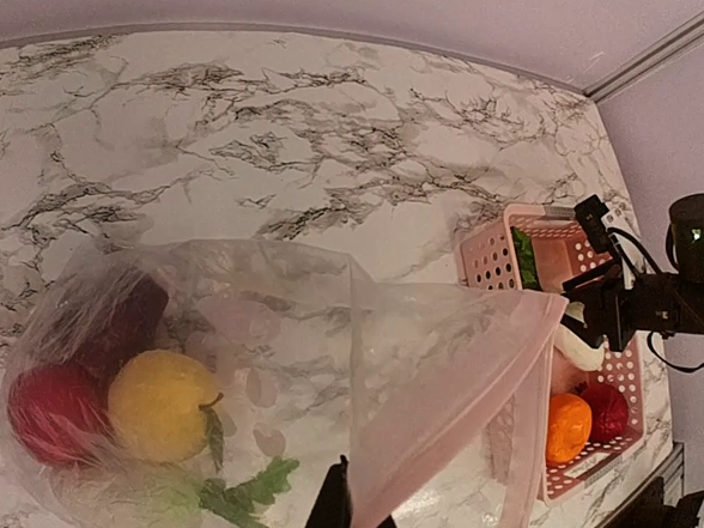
Calculate the distance from the point at x=431, y=96 to the point at x=566, y=269. Use centimeters. Roughly is fine. Reply in plain English.
Going straight from the point at x=431, y=96 to the point at x=566, y=269 covers 28 cm.
In the actual world, the point at x=310, y=184 is how far from the point at x=656, y=258? Use centimeters. Roughly is fine. Reply in plain English.
The 3D distance between the point at x=310, y=184 and the point at x=656, y=258 comes to 65 cm.
What's the distance to the point at x=53, y=296 from the camera position? Use centimeters. Roughly is fine. Reply in plain English.
The image puts the point at x=53, y=296 at a depth of 26 cm.
